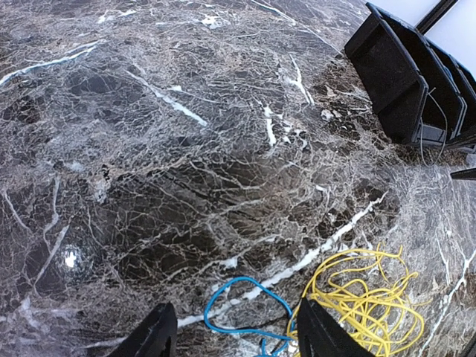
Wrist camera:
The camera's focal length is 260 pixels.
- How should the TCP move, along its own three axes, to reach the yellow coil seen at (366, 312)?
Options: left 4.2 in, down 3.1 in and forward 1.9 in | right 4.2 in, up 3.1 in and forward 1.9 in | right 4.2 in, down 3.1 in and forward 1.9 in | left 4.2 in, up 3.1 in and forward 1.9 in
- right 4.2 in, down 3.1 in and forward 1.9 in
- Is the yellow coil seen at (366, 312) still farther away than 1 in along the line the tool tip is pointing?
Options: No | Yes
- Yes
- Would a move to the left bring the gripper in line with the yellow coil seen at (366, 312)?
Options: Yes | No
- No
